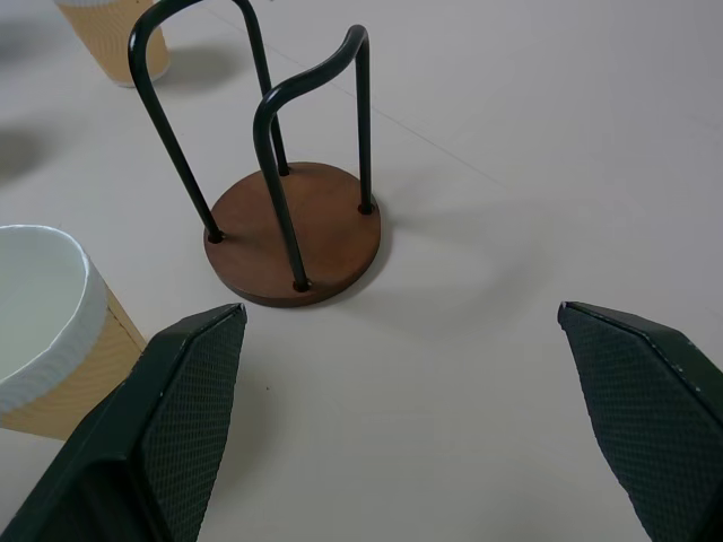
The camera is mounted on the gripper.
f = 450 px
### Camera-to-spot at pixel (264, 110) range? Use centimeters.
Maybe 14.8 centimetres.

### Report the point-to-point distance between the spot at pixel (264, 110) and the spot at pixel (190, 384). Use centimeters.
Best guess: 10.6 centimetres.

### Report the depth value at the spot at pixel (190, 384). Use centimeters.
It's roughly 7.0 centimetres from the lens.

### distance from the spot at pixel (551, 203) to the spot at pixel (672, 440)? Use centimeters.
Looks like 22.4 centimetres.

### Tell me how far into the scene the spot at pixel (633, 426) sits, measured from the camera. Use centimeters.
7.6 centimetres, roughly.

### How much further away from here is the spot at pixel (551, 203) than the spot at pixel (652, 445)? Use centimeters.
Around 19.7 centimetres deeper.

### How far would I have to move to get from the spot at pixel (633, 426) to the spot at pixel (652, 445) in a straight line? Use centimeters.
Looks like 0.5 centimetres.

